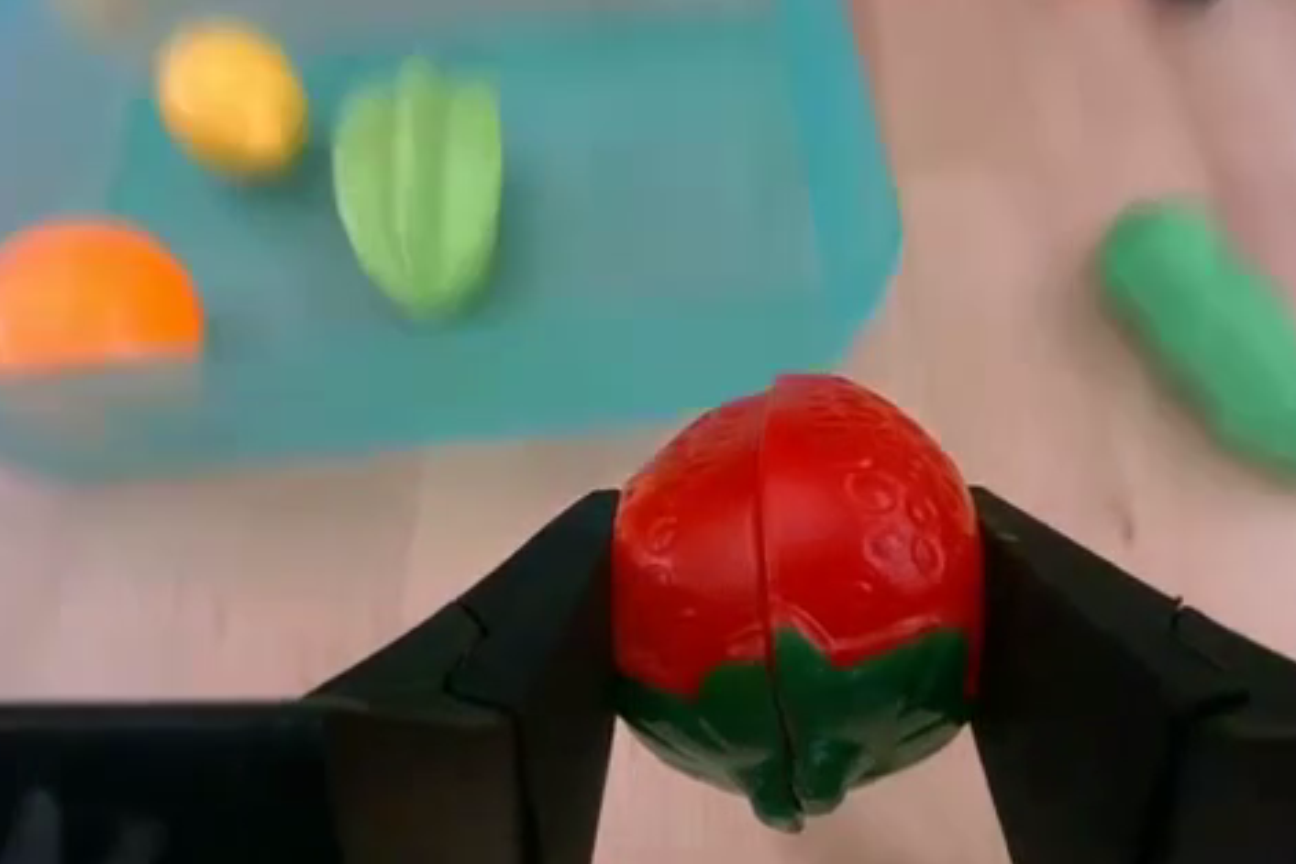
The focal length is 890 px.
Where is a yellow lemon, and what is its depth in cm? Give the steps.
Location: (232, 103)
Edges: (232, 23), (232, 174)
Size in the image = 174 - 23 = 151 px
Real size ≈ 4.9 cm
Depth = focal length × real size / size in the image = 890 × 4.9 / 151 = 28.9 cm
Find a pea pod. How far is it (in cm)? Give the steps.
Location: (416, 130)
Edges: (337, 188), (499, 188)
Size in the image = 499 - 337 = 162 px
Real size ≈ 4.6 cm
Depth = focal length × real size / size in the image = 890 × 4.6 / 162 = 25.3 cm
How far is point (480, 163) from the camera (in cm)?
24.7
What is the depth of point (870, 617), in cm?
7.9
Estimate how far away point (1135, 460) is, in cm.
22.8
